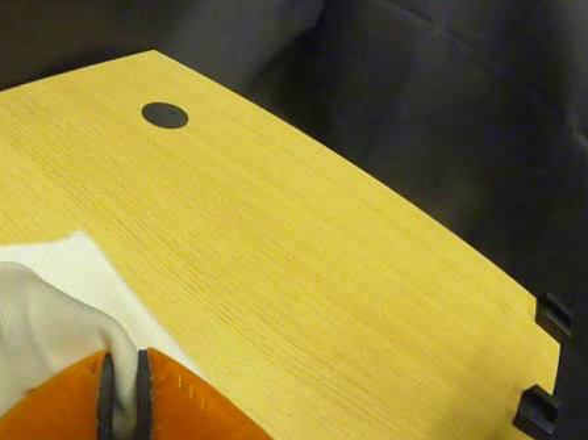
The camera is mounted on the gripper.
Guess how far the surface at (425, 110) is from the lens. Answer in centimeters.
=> 85.1 cm
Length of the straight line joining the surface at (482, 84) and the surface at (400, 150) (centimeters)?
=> 25.7 cm
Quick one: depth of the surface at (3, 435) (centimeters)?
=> 7.1 cm
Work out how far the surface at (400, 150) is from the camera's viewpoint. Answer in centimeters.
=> 90.3 cm
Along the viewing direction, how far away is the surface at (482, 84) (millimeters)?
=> 821 mm
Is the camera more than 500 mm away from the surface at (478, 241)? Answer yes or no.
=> Yes
